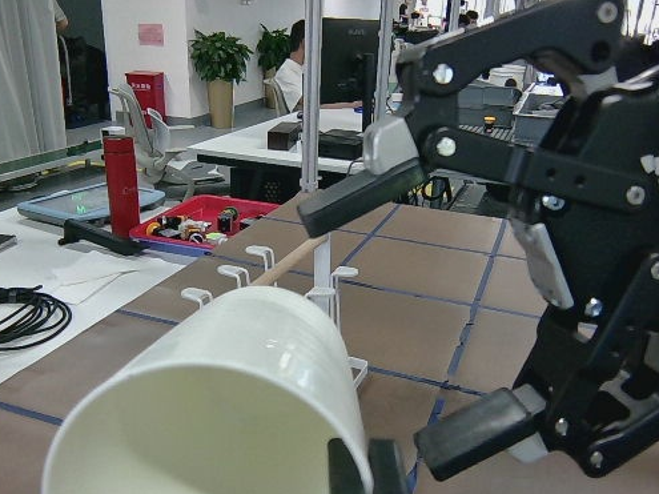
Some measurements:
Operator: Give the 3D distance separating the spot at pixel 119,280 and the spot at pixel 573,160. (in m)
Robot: approx. 1.089 meters
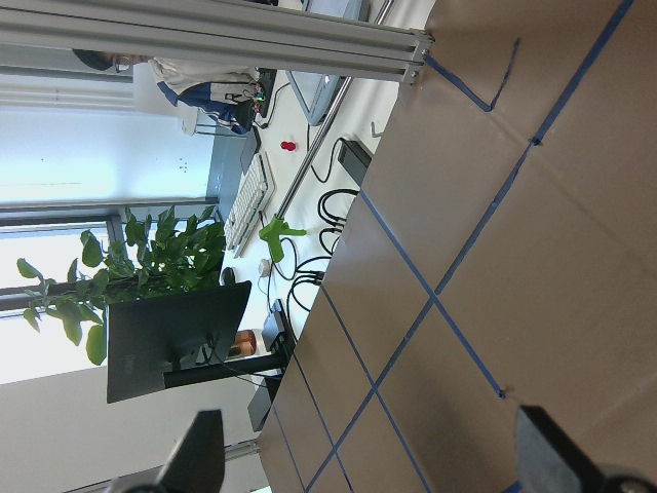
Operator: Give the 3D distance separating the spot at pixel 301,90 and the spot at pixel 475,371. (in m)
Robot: approx. 0.733 meters
